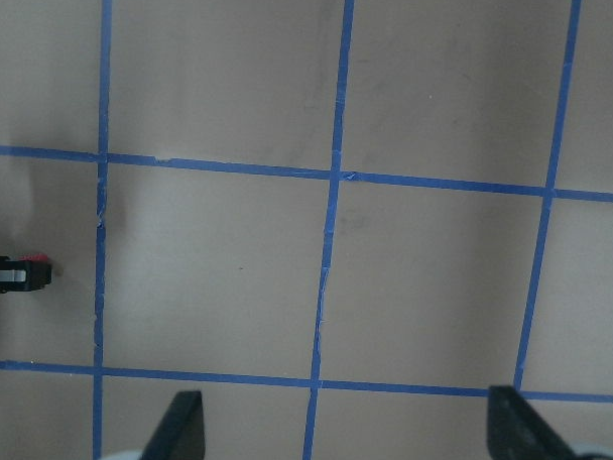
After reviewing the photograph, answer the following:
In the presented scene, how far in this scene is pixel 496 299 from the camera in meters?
0.529

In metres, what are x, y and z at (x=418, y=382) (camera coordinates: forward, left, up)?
(0.540, -0.130, -0.177)

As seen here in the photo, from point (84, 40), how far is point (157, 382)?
37.1 centimetres

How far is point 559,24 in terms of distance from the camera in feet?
1.595

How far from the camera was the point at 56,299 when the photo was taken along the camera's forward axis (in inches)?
19.98

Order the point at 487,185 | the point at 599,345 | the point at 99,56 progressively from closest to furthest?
1. the point at 99,56
2. the point at 487,185
3. the point at 599,345

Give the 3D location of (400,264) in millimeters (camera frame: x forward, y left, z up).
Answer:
(519, -104, -39)

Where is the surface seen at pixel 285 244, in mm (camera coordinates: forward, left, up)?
(510, 23, -16)

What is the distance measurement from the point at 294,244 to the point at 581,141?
12.99 inches

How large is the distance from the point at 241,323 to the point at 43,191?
25.1 cm

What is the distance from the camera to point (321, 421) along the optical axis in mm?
543

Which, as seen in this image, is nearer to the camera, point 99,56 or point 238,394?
point 99,56

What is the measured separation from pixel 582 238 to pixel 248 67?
0.411 meters

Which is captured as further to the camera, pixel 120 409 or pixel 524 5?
pixel 120 409

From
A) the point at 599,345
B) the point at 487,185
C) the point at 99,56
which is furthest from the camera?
the point at 599,345

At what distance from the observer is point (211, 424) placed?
0.537 meters

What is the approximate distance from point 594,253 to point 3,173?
0.647m

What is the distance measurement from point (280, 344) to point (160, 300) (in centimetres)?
14.1

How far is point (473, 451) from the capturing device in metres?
0.556

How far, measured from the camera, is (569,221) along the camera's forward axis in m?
0.519

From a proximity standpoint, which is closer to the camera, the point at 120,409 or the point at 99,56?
the point at 99,56

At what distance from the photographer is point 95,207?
19.47 inches

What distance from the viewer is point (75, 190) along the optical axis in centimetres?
49.1
